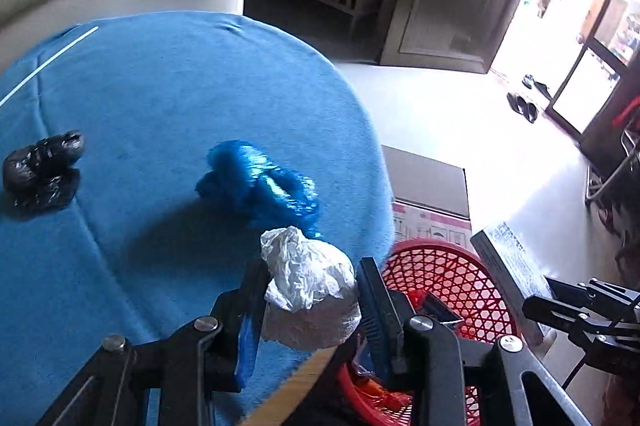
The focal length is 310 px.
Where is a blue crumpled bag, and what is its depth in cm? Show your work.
Location: (258, 185)
Opposite edges: (207, 159), (317, 223)
Size in pixels = √((317 - 207)² + (223 - 159)²) = 127 px
Actual size ≈ 10.8 cm
Distance from the camera = focal length × actual size / size in pixels = 310 × 10.8 / 127 = 26.4 cm
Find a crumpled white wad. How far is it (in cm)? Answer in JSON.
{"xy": [309, 289], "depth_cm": 9.4}
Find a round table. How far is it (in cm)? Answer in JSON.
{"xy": [158, 84], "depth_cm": 40.1}
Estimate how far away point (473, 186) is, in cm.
120.5
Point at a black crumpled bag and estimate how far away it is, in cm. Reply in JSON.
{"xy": [43, 170], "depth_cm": 25.5}
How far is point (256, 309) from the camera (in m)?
0.09
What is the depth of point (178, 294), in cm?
23.3
